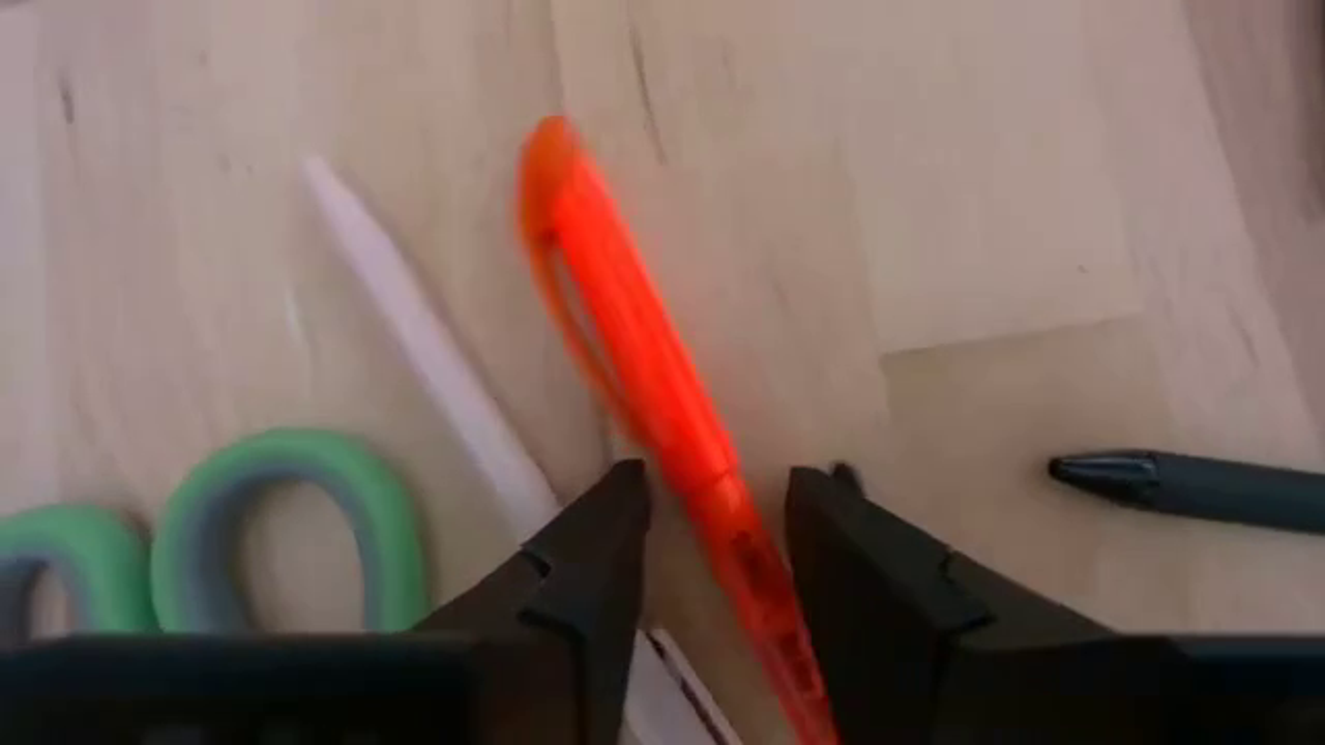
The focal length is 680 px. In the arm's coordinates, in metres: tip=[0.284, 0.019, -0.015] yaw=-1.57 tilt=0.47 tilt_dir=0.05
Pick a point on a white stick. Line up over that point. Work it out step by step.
White stick: at (417, 334)
Going straight down, the gripper lands at: (722, 492)
Gap right in the image ≈ -0.049 m
Gap up in the image ≈ 0.025 m
Image right, in the arm's axes = (cos(yaw), sin(yaw)) = (cos(-1.57), sin(-1.57)) = (0.001, -1.000)
Image up, in the arm's axes = (-sin(yaw), cos(yaw)) = (1.000, 0.001)
Move = gap right × image right + gap up × image up = -0.049 × (0.001, -1.000) + 0.025 × (1.000, 0.001) = (0.025, 0.049) m
Goal = tip + move = (0.284, 0.019) + (0.025, 0.049) = (0.309, 0.068) m
Distance to move = √(0.025² + 0.049²) = 0.055 m
Lined up before moving (within 0.02 m)? 0.055 ≥ 0.02, so no
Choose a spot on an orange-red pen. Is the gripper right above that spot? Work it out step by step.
Orange-red pen: at (644, 352)
Going straight down, the gripper lands at: (722, 492)
Gap right in the image ≈ -0.012 m
Gap up in the image ≈ 0.021 m
Image right, in the arm's axes = (cos(yaw), sin(yaw)) = (cos(-1.57), sin(-1.57)) = (0.001, -1.000)
Image up, in the arm's axes = (-sin(yaw), cos(yaw)) = (1.000, 0.001)
Move = gap right × image right + gap up × image up = -0.012 × (0.001, -1.000) + 0.021 × (1.000, 0.001) = (0.021, 0.012) m
Goal = tip + move = (0.284, 0.019) + (0.021, 0.012) = (0.305, 0.031) m
Distance to move = √(0.021² + 0.012²) = 0.024 m
Lined up (within 0.02 m)? 0.024 ≥ 0.02, so no
